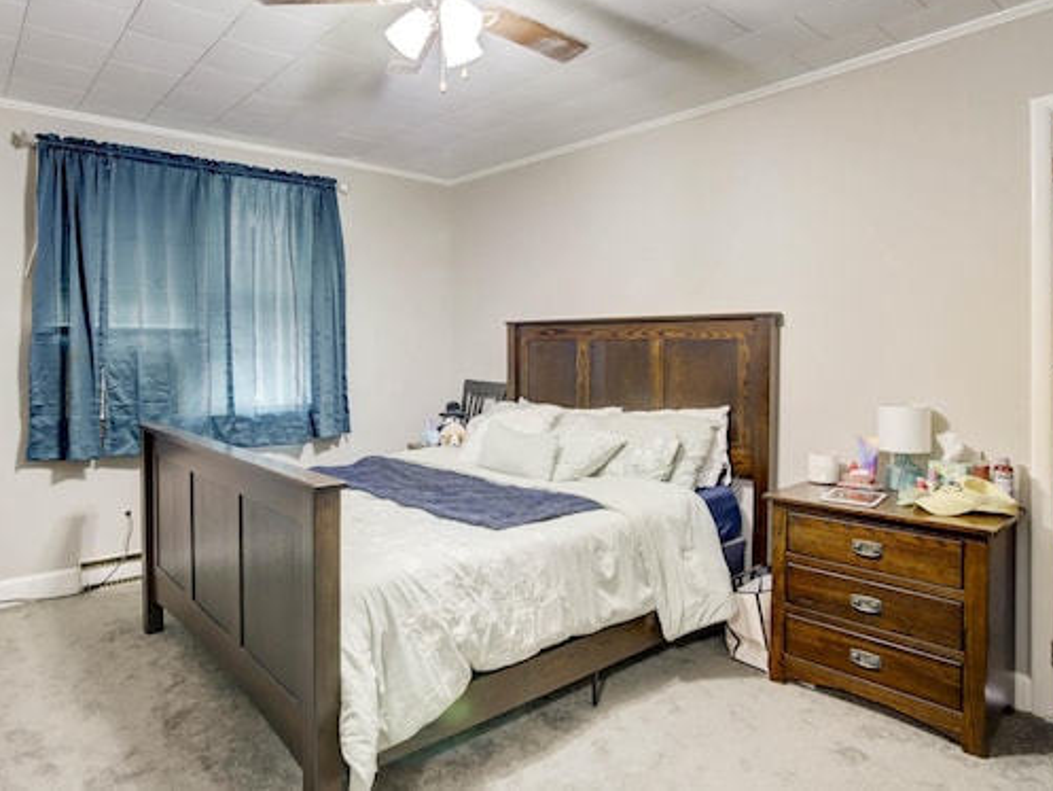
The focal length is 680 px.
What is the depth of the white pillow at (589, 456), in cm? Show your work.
Endpoints: (557, 443), (627, 443)
Real span ≈ 33.1 cm
Span in the image = 627 - 557 = 70 px
Distance = focal length × real span / span in the image = 680 × 33.1 / 70 = 321.5 cm
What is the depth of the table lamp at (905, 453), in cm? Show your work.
Endpoints: (901, 404), (903, 490)
Real span ≈ 33.5 cm
Span in the image = √((903 - 901)² + (490 - 404)²) = 86 px
Distance = focal length × real span / span in the image = 680 × 33.5 / 86 = 264.9 cm
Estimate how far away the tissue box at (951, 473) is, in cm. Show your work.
Endpoints: (927, 472), (969, 472)
Real span ≈ 16.3 cm
Span in the image = 969 - 927 = 42 px
Distance = focal length × real span / span in the image = 680 × 16.3 / 42 = 263.9 cm
